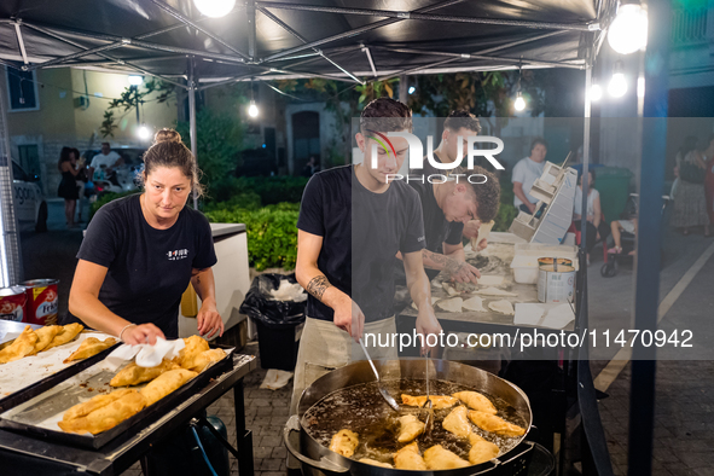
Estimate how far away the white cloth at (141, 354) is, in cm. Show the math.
Edges: (106, 360), (184, 344)
Real span ≈ 31.7 cm
Span in the image = √((184 − 106)² + (360 − 344)²) = 80 px
Focal length ≈ 490 px
Depth = focal length × real span ÷ span in the image = 490 × 31.7 ÷ 80 = 194.2 cm
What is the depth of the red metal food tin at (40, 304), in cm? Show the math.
Edges: (41, 279), (41, 324)
Real span ≈ 33.9 cm
Span in the image = 324 − 279 = 45 px
Depth = focal length × real span ÷ span in the image = 490 × 33.9 ÷ 45 = 369.1 cm
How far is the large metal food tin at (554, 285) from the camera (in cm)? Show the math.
Edges: (558, 264), (558, 302)
Real span ≈ 20.6 cm
Span in the image = 302 − 264 = 38 px
Depth = focal length × real span ÷ span in the image = 490 × 20.6 ÷ 38 = 265.6 cm
